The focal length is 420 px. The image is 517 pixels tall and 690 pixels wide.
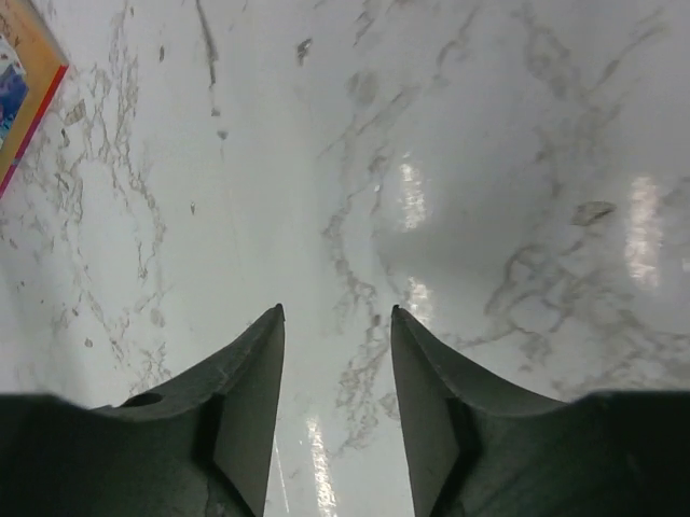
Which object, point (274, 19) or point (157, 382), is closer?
point (274, 19)

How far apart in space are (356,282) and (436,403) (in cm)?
11.1

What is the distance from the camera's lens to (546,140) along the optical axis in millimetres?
142

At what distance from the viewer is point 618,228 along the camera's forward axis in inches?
5.45

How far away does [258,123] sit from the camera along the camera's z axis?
19.4 centimetres

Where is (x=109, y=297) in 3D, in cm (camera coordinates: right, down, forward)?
(-16.1, 2.6, 28.9)

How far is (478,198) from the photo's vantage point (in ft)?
0.515

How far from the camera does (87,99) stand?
246 mm

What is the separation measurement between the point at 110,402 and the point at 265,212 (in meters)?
0.231

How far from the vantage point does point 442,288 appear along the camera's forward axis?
0.173m

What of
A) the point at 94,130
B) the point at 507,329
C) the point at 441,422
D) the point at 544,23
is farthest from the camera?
the point at 94,130

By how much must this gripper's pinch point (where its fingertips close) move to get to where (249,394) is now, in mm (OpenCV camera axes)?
(-19, 10, -54)

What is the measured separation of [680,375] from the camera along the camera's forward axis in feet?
0.462

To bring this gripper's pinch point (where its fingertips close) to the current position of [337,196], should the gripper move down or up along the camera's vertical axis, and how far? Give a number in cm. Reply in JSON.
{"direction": "up", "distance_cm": 4.8}

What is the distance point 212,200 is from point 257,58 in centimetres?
7.4

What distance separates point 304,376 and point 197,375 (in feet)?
0.456

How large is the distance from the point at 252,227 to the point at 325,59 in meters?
0.086

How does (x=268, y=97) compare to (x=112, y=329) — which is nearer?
(x=268, y=97)

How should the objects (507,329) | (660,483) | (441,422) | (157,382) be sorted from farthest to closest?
(157,382) > (507,329) > (441,422) > (660,483)

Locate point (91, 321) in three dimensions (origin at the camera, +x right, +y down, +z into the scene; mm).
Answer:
(-186, 46, 309)

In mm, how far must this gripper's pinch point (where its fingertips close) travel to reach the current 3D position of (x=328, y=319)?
56

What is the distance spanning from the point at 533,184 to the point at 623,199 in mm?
28

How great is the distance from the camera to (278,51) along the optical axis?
180 millimetres

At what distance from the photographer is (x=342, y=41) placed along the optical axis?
6.52 inches

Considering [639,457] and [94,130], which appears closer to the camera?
[639,457]

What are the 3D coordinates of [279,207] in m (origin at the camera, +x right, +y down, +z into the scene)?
(-0.030, -0.025, 0.201)

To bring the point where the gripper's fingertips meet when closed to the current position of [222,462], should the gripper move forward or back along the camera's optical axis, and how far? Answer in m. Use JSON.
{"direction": "back", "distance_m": 0.075}
